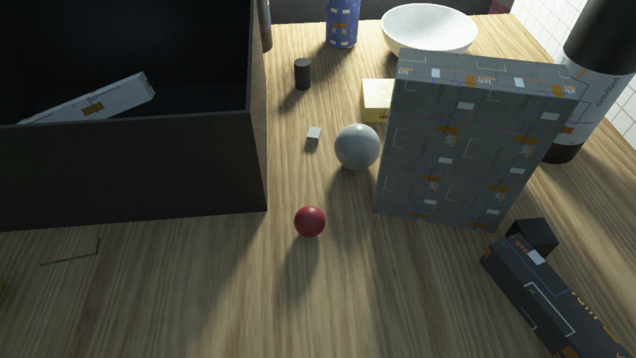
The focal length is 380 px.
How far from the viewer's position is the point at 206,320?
41.4 centimetres

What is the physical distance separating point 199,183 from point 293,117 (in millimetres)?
234

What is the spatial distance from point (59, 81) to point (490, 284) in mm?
750

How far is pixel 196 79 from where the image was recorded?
0.682 meters

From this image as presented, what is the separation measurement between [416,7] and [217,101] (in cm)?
44.8

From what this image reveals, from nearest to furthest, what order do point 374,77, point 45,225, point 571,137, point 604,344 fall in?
point 604,344
point 45,225
point 571,137
point 374,77

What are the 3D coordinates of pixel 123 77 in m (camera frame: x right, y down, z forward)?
(-0.344, -0.179, 0.666)

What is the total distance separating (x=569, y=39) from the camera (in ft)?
1.543

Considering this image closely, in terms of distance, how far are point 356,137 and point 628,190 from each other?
0.393m

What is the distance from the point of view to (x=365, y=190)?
53.3 centimetres

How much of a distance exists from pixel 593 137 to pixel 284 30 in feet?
2.020

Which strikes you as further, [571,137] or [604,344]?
[571,137]

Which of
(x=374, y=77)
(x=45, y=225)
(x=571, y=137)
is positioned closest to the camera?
(x=45, y=225)

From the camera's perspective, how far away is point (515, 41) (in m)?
0.793

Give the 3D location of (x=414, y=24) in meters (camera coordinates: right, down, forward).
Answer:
(0.202, -0.322, 0.786)

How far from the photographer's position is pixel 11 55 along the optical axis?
60.0cm

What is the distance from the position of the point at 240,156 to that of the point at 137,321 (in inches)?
8.38

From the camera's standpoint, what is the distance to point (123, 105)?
0.563 m

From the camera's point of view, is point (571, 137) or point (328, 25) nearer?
point (571, 137)

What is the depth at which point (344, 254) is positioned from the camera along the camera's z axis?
18.38 inches

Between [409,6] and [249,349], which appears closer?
[249,349]

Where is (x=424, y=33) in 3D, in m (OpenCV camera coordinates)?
(0.221, -0.303, 0.787)

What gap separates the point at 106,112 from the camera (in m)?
0.561
